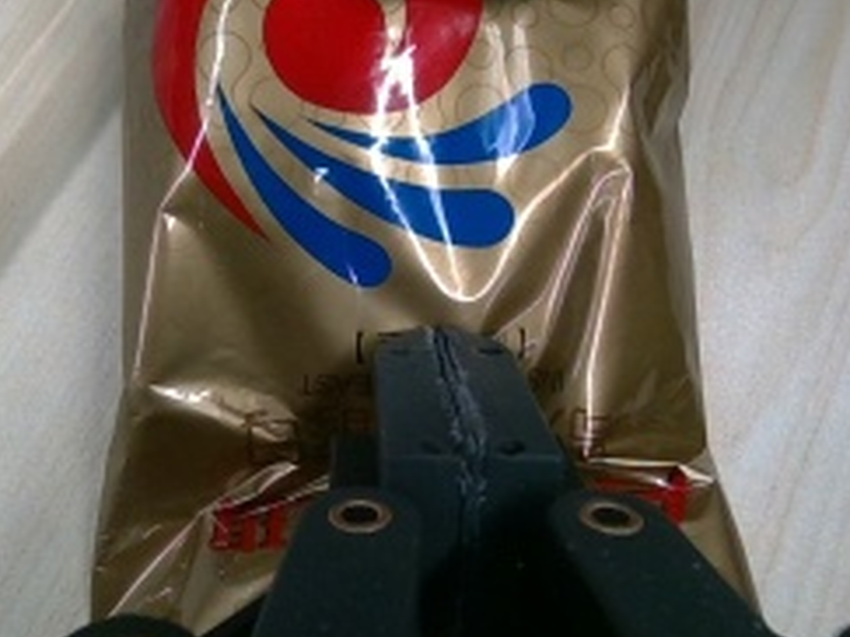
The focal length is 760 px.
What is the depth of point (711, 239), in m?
0.133
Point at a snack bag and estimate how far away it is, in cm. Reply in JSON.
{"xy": [404, 169], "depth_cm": 9.0}
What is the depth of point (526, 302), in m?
0.094
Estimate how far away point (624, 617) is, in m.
0.057
